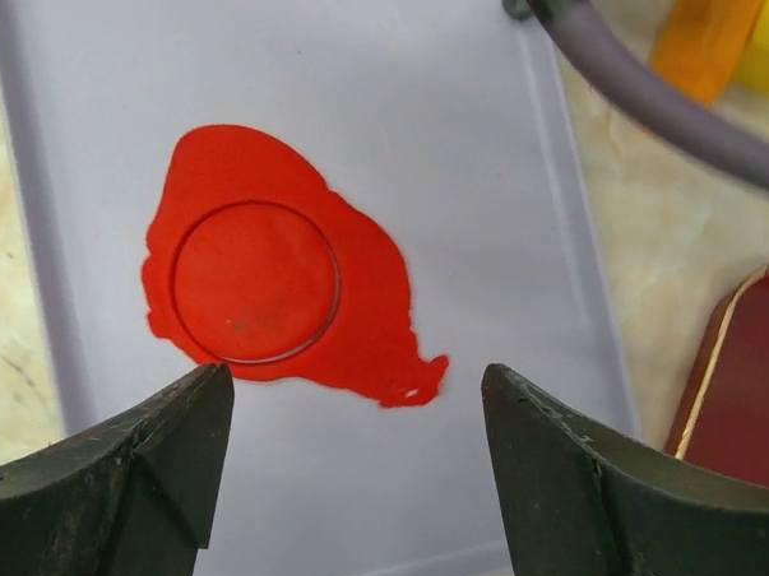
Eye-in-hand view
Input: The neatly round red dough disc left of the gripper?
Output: yes
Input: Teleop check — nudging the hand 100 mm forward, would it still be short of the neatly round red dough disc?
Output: no
